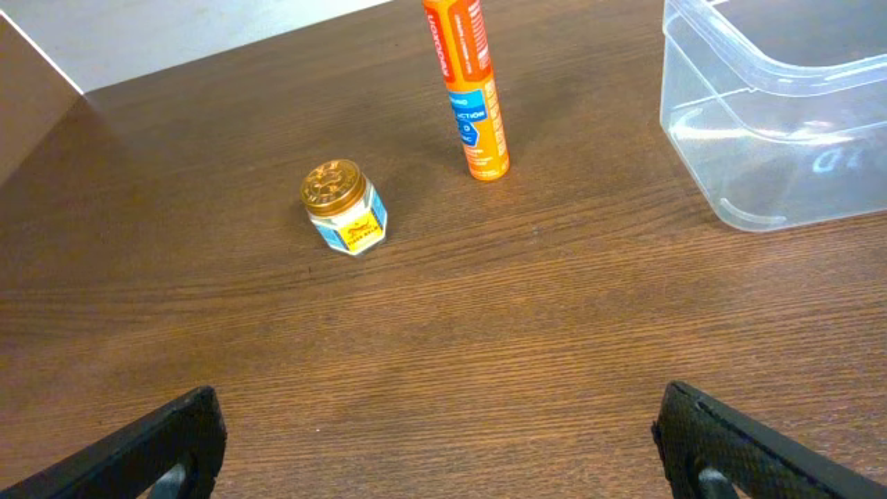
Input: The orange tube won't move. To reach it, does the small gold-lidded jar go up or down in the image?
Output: Up.
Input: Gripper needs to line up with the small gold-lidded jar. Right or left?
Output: Left.
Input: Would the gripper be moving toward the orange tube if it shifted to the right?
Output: Yes.
